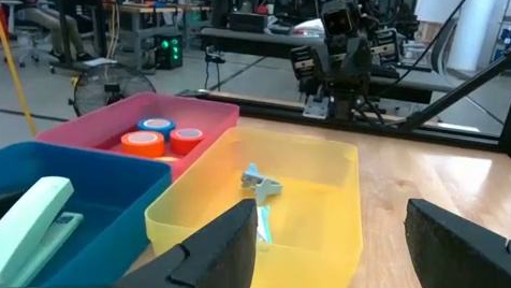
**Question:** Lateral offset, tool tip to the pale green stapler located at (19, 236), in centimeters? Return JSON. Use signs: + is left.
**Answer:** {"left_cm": 23}

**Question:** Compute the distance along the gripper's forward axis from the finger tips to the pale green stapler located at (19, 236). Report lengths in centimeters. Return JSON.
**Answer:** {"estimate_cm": 14}

